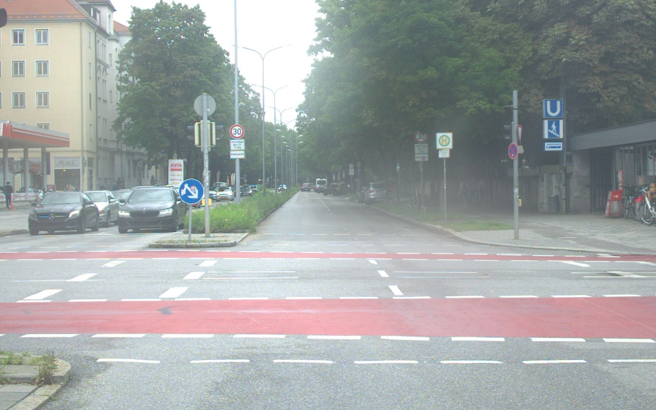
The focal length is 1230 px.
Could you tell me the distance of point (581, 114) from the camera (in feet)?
157

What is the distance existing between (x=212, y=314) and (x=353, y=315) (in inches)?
65.5

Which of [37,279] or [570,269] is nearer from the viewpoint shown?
[37,279]

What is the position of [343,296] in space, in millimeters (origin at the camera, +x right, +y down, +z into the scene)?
(210, 1206, 16367)

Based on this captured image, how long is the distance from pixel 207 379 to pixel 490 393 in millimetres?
2189

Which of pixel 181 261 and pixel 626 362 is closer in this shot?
pixel 626 362

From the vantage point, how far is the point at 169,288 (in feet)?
58.5

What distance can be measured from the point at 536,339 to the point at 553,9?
36751 mm

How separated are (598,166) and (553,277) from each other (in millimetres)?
28070

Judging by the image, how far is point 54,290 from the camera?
17666 millimetres

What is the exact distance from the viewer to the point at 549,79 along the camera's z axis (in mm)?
48643

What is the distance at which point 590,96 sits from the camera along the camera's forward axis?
5602 centimetres

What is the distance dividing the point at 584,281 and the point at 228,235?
16364 millimetres

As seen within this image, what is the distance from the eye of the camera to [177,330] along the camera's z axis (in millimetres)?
12677

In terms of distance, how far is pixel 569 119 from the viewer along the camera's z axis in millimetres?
46928

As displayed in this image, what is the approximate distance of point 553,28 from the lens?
155ft

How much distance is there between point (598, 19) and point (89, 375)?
39.4 meters

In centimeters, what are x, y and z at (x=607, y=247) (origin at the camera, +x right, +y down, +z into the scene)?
(646, 97, 2848)

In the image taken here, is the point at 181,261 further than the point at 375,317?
Yes

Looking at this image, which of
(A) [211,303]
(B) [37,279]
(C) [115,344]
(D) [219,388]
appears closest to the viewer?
(D) [219,388]

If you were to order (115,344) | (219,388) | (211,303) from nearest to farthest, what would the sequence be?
1. (219,388)
2. (115,344)
3. (211,303)

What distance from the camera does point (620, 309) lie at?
14.8 metres

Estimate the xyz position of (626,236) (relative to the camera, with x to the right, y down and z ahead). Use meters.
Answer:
(7.81, 0.81, 32.23)
